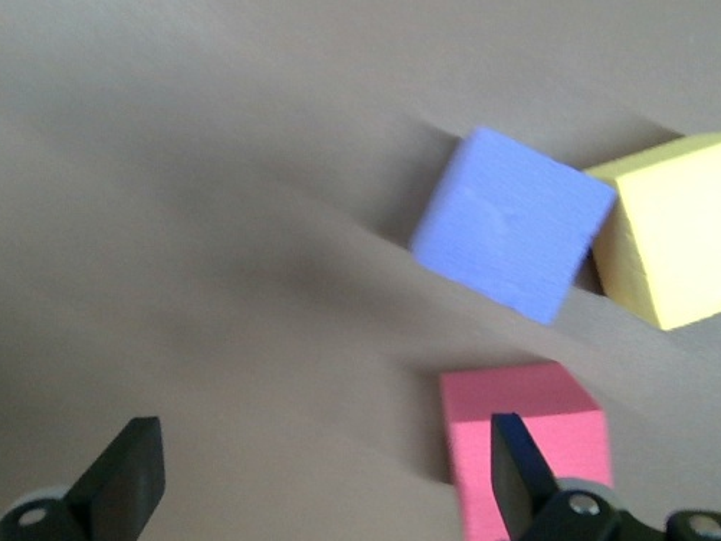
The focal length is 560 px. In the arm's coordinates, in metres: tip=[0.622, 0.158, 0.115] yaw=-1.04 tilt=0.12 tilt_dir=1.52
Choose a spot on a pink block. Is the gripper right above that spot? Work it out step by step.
Pink block: at (564, 419)
Where the gripper would land: (365, 326)
Gap right in the image: about 0.087 m
Gap up in the image: about -0.026 m
Image right, in the arm's axes = (cos(yaw), sin(yaw)) = (cos(-1.04), sin(-1.04)) = (0.506, -0.862)
Image up, in the arm's axes = (-sin(yaw), cos(yaw)) = (0.862, 0.506)
Move = gap right * image right + gap up * image up = 0.087 * (0.506, -0.862) + (-0.026) * (0.862, 0.506) = (0.022, -0.088) m
Target = tip + move = (0.622, 0.158) + (0.022, -0.088) = (0.644, 0.070) m
Distance to move = sqrt(0.022^2 + (-0.088)^2) = 0.091 m
Lined up (within 0.02 m)? 0.091 >= 0.02, so no
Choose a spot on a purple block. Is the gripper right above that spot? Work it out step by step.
Purple block: at (513, 219)
Where the gripper would land: (365, 326)
Gap right in the image: about 0.063 m
Gap up in the image: about 0.057 m
Image right, in the arm's axes = (cos(yaw), sin(yaw)) = (cos(-1.04), sin(-1.04)) = (0.506, -0.862)
Image up, in the arm's axes = (-sin(yaw), cos(yaw)) = (0.862, 0.506)
Move = gap right * image right + gap up * image up = 0.063 * (0.506, -0.862) + 0.057 * (0.862, 0.506) = (0.081, -0.025) m
Target = tip + move = (0.622, 0.158) + (0.081, -0.025) = (0.703, 0.133) m
Distance to move = sqrt(0.081^2 + (-0.025)^2) = 0.085 m
Lined up (within 0.02 m)? 0.085 >= 0.02, so no
